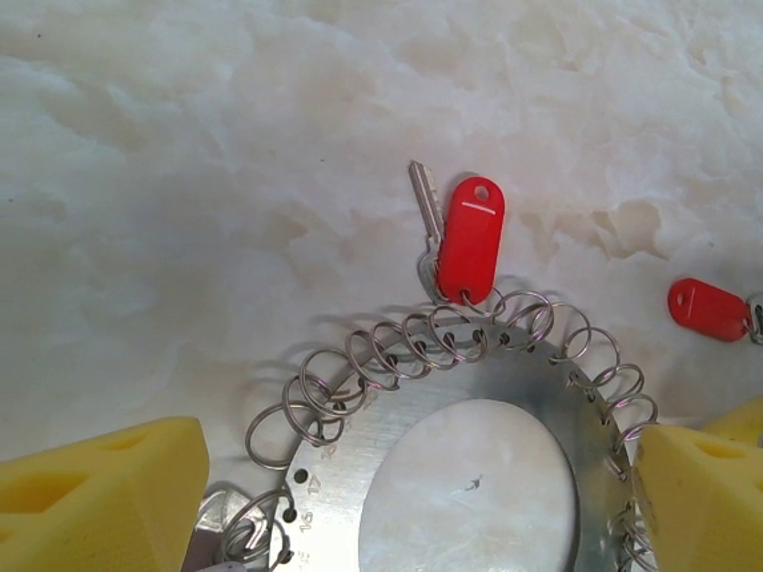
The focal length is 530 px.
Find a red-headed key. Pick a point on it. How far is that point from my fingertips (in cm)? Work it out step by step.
Where the fingertips would meet: at (421, 448), depth ≈ 9.4 cm
Red-headed key: at (474, 218), depth ≈ 19.4 cm
Ahead = object depth − fingertip depth = 19.4 − 9.4 = 10.0 cm
Right of the fingertips ≈ 2.0 cm
Down from the fingertips ≈ -4.8 cm
Distance = √(ahead² + right² + down²) = √(10.0² + 2.0² + (-4.8)²) = 11.3 cm
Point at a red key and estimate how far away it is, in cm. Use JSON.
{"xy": [702, 306], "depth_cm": 23.5}
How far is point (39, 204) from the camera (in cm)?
14.7
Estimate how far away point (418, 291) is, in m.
0.187
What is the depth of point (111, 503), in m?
0.068
